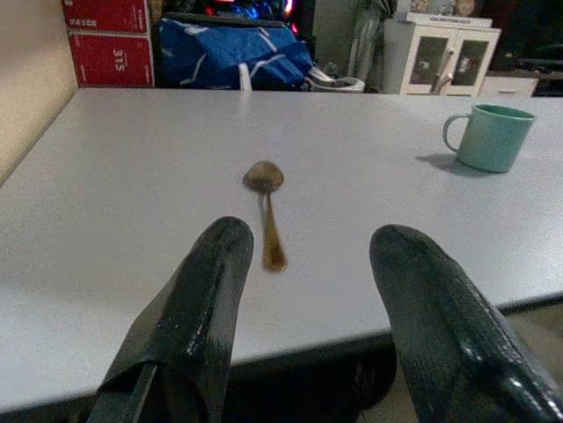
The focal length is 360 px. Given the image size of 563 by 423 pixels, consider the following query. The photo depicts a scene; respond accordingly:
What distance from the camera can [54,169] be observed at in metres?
0.400

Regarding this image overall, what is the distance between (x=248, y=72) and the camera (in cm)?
81.5

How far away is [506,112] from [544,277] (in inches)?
12.25

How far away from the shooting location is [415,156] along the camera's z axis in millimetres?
534

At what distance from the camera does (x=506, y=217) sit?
39.9cm

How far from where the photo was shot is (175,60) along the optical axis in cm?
78.9

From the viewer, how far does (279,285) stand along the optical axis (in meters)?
0.269

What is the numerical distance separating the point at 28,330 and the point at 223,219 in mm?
197

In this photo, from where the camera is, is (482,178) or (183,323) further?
(482,178)

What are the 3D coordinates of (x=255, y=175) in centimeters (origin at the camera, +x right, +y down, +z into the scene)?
(-3.2, -3.9, 40.8)

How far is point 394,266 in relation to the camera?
9.0cm

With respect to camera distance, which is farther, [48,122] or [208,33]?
[208,33]

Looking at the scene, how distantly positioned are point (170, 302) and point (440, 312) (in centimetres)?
5.0

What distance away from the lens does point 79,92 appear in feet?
2.173

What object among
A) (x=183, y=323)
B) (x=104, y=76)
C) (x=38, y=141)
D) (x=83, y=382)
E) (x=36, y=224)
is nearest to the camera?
(x=183, y=323)

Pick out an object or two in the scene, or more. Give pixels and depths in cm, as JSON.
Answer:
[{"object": "small brown spoon", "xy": [266, 207], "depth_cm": 36.1}]

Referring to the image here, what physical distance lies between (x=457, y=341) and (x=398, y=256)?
29 millimetres

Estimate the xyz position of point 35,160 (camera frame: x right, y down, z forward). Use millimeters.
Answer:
(-290, -58, 414)
